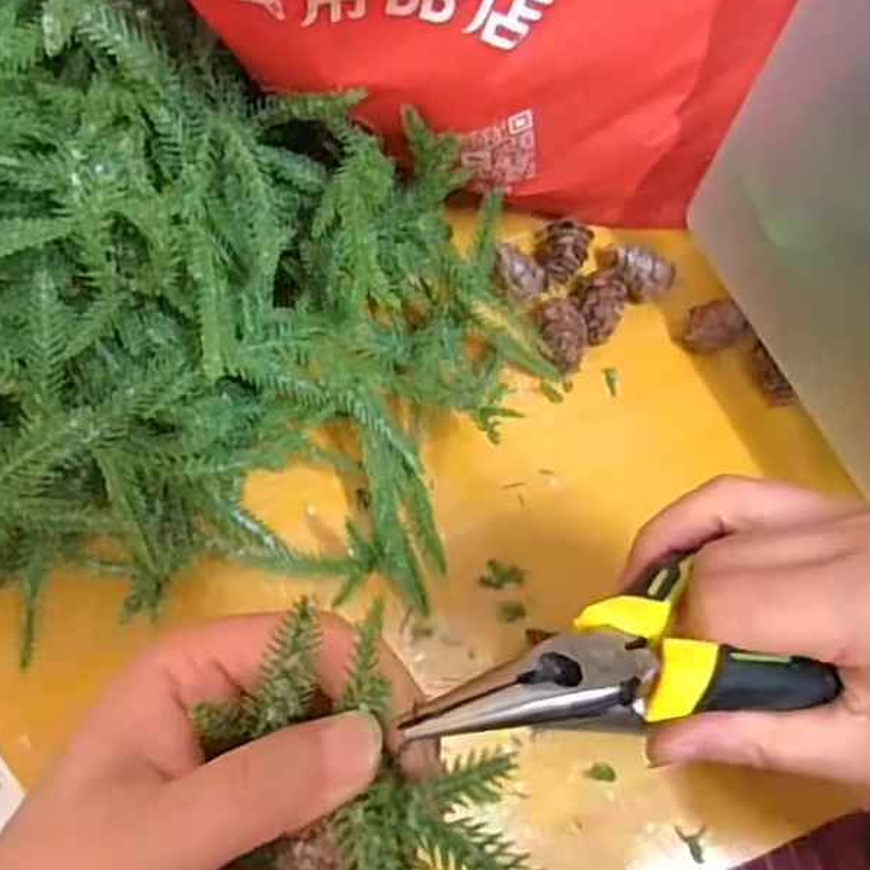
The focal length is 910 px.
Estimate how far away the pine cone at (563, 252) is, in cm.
44.5
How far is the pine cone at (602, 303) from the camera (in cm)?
43.3
